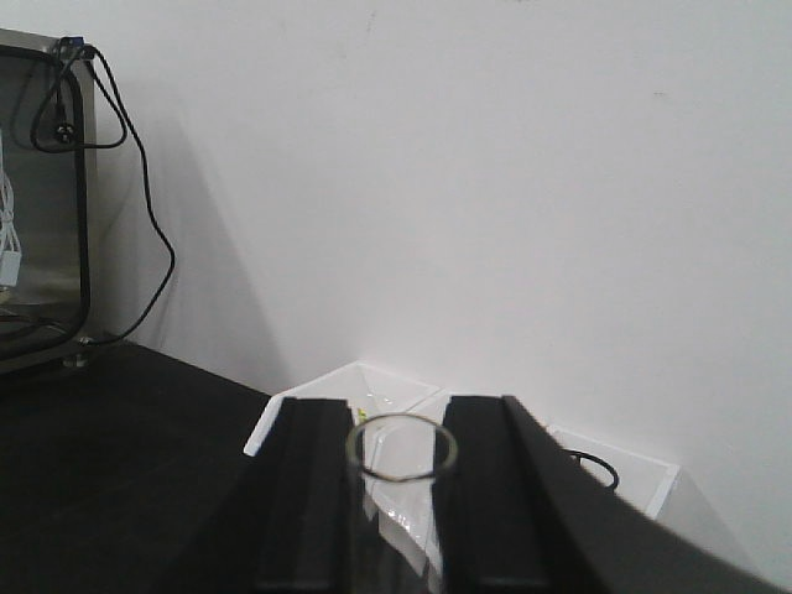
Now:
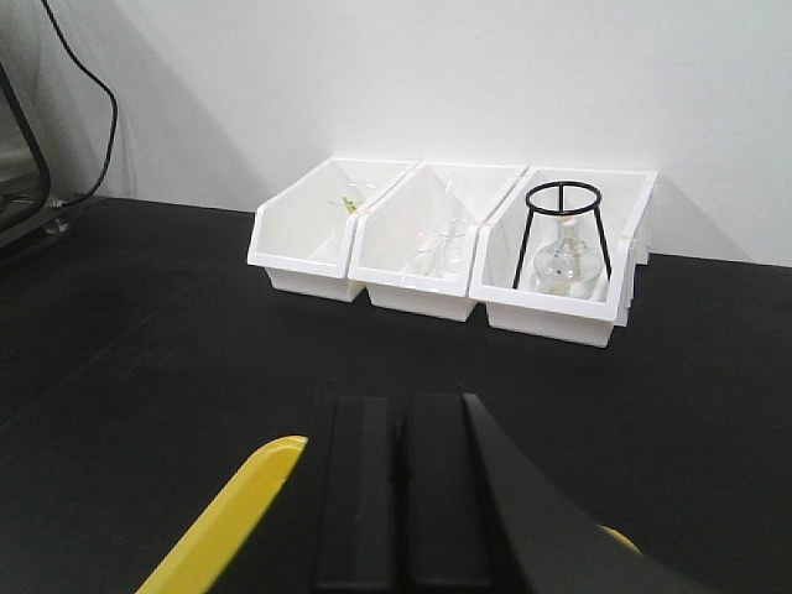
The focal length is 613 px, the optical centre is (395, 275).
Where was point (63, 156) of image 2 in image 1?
[108, 295]
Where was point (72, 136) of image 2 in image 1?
[123, 280]
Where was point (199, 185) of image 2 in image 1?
[224, 354]
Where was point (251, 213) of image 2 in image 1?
[266, 396]
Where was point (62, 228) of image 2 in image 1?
[79, 363]
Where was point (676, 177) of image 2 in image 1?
[698, 477]
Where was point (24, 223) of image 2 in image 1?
[46, 351]
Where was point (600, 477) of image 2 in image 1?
out of view
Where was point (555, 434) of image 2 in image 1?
out of view
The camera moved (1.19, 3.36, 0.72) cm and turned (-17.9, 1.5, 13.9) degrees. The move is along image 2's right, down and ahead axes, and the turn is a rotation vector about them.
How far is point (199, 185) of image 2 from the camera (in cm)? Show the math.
In image 1: (224, 354)
Lens distortion: small
Without the rotation = (224, 354) rotated by (17.9, -1.5, -13.9) degrees = (208, 204)
Disparity in y = 204 - 185 = 19 px
Pixels from centre = 204 - 275 = -71 px
Depth = (focal length * move down - pixels from centre * move ahead) / disparity = (613 * 3.36 - (-71) * 0.72) / 19 = (2059.68 - (-51.12)) / 19 = 2110.8 / 19 = 111.1 cm
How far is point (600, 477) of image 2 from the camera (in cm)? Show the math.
In image 1: out of view, so can't triangulate
Depth: about 50.7 cm
